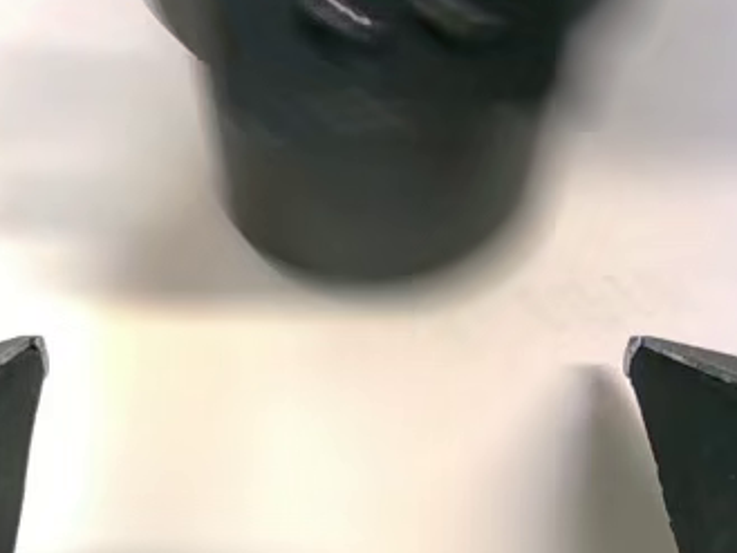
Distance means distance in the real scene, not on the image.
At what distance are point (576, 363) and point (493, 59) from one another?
44mm

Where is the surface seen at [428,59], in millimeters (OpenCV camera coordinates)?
(6, -20, 85)

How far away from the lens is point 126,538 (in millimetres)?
96

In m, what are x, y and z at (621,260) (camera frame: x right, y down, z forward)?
(0.033, -0.002, 0.122)

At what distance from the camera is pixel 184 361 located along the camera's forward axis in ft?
0.367

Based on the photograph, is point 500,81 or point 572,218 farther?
point 572,218

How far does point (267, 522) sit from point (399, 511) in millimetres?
15

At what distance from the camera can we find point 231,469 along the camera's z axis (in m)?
0.103

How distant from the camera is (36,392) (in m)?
0.088

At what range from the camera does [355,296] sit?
119mm

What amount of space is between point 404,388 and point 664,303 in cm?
3.6

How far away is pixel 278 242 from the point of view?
0.380 feet

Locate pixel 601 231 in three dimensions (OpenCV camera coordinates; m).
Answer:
(0.031, -0.006, 0.125)

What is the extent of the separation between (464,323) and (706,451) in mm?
37

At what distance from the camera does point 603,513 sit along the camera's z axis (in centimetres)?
10.3

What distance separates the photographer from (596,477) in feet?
0.345

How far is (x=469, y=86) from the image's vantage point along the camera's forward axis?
0.089 metres

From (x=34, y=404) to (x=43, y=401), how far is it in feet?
0.070
